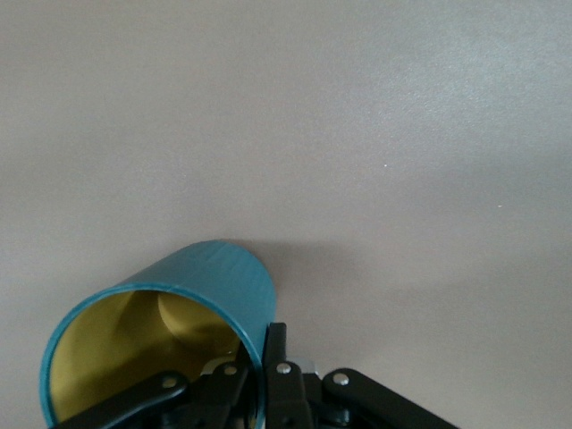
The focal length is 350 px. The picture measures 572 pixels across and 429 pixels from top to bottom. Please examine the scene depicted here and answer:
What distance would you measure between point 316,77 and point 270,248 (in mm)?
104

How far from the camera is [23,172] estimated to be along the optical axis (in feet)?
0.733

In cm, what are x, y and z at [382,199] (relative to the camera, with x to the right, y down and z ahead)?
(5.5, -0.9, 20.2)

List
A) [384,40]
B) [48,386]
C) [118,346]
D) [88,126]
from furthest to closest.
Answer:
[88,126]
[384,40]
[118,346]
[48,386]

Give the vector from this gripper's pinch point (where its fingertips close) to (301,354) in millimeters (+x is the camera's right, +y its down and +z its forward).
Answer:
(19, 27, 52)

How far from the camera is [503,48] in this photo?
0.188 metres

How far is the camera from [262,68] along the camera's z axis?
20.2 centimetres

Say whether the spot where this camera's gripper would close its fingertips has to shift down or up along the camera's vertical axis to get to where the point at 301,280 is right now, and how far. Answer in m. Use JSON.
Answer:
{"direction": "up", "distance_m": 0.021}

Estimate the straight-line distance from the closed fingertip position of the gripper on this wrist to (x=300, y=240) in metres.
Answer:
0.066

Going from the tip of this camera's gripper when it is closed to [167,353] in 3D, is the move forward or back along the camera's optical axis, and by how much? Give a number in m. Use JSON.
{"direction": "forward", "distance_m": 0.030}

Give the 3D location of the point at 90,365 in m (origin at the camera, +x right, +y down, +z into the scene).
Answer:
(-0.086, 0.065, 0.148)

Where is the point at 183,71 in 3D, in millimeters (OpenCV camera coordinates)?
(-63, -87, 207)

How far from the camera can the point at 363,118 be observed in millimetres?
199

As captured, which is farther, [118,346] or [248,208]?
[248,208]

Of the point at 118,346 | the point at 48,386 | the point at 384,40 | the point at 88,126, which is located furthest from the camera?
the point at 88,126

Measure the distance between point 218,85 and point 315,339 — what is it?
16.5 centimetres

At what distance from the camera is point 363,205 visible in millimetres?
203

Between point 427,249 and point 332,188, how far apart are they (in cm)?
6.6

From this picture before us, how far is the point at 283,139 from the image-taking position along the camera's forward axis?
205 mm

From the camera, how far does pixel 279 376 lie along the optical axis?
0.113 meters

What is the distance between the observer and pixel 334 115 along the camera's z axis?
0.200 m

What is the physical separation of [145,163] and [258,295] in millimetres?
114

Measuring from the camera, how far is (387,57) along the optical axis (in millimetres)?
194

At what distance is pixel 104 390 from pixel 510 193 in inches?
9.05

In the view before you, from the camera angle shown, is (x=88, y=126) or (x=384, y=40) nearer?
(x=384, y=40)

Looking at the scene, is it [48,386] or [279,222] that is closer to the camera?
[48,386]

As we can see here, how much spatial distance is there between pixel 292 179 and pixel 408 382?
0.471ft
